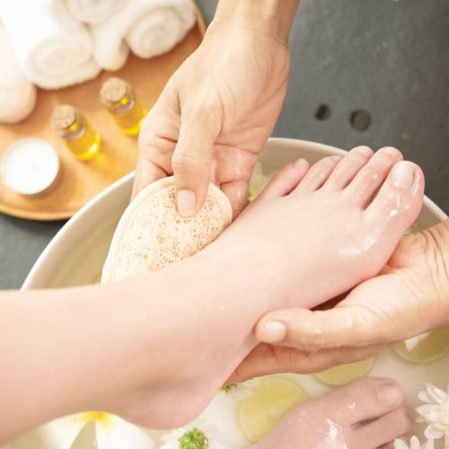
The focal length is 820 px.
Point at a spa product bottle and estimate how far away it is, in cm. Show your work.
Pixel: (122, 105)
Opposite edges: (108, 79), (137, 133)
Size in pixels = sqrt((137 - 108)^2 + (133 - 79)^2) = 61 px
Actual size: about 4.7 cm
Distance = focal length * actual size / size in pixels = 820 * 4.7 / 61 = 63.2 cm
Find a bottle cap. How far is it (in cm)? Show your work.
Pixel: (113, 91)
Opposite edges: (101, 102), (125, 81)
Size in pixels = sqrt((125 - 101)^2 + (102 - 81)^2) = 32 px
Actual size: about 2.4 cm
Distance = focal length * actual size / size in pixels = 820 * 2.4 / 32 = 61.5 cm
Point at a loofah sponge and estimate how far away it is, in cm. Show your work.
Pixel: (162, 231)
Opposite edges: (104, 264), (226, 198)
Size in pixels = sqrt((226 - 104)^2 + (264 - 198)^2) = 139 px
Actual size: about 9.1 cm
Distance = focal length * actual size / size in pixels = 820 * 9.1 / 139 = 53.7 cm
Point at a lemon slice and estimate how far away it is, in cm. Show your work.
Pixel: (268, 406)
Opposite edges: (242, 429), (294, 382)
Size in pixels = sqrt((294 - 242)^2 + (429 - 382)^2) = 70 px
Actual size: about 5.4 cm
Distance = focal length * actual size / size in pixels = 820 * 5.4 / 70 = 63.3 cm
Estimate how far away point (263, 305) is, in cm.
50.5
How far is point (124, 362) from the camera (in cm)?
44.9
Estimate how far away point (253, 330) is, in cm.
50.4
